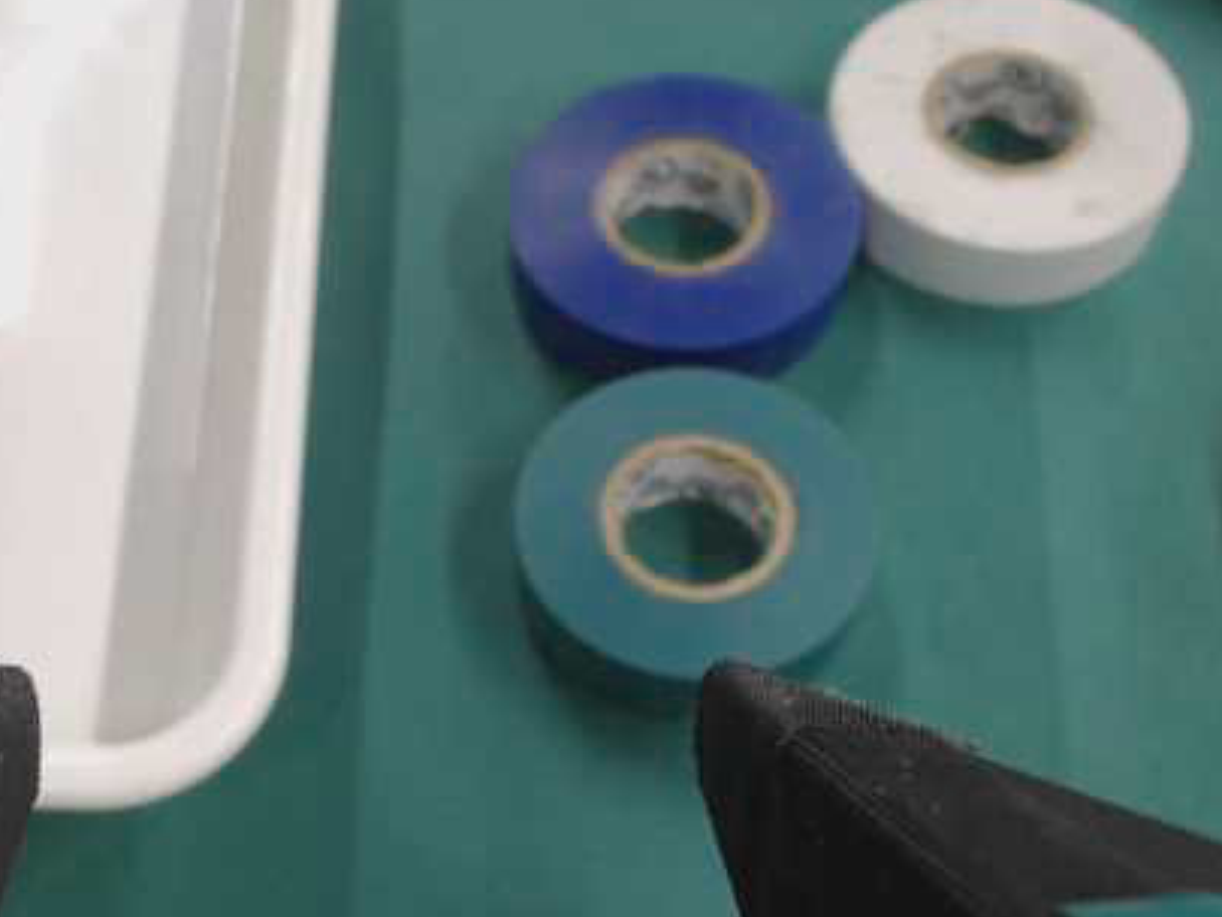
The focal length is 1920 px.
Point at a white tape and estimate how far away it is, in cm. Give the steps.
Position in the image: (1012, 131)
Endpoints: (840, 146), (1187, 146)
Size in the image = 1187 - 840 = 347 px
Actual size ≈ 7.4 cm
Distance from the camera = focal length × actual size / size in the image = 1920 × 7.4 / 347 = 40.9 cm
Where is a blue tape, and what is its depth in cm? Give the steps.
Position in the image: (611, 312)
Endpoints: (514, 228), (861, 222)
Size in the image = √((861 - 514)² + (228 - 222)²) = 347 px
Actual size ≈ 7.4 cm
Distance from the camera = focal length × actual size / size in the image = 1920 × 7.4 / 347 = 40.9 cm
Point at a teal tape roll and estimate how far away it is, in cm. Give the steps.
Position in the image: (662, 438)
Endpoints: (525, 584), (862, 468)
Size in the image = √((862 - 525)² + (584 - 468)²) = 356 px
Actual size ≈ 7.2 cm
Distance from the camera = focal length × actual size / size in the image = 1920 × 7.2 / 356 = 38.8 cm
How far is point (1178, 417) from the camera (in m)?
0.405
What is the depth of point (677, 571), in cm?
39.3
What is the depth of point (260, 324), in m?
0.378
